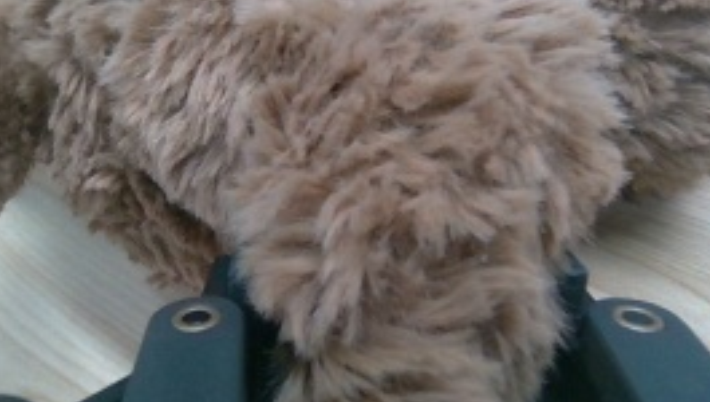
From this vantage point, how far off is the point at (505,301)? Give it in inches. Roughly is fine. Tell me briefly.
The distance between the lens and the point at (505,301) is 3 inches.
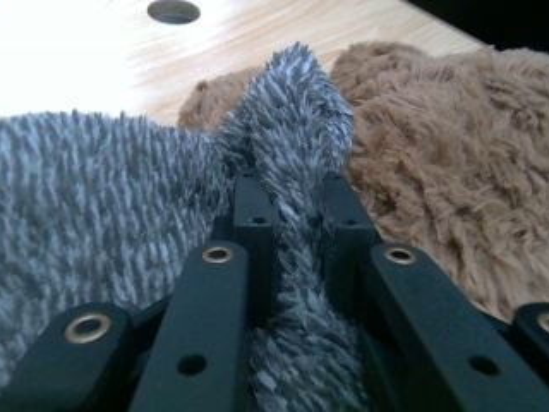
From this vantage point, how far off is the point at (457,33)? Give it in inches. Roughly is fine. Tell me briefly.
The distance between the lens and the point at (457,33) is 16 inches.
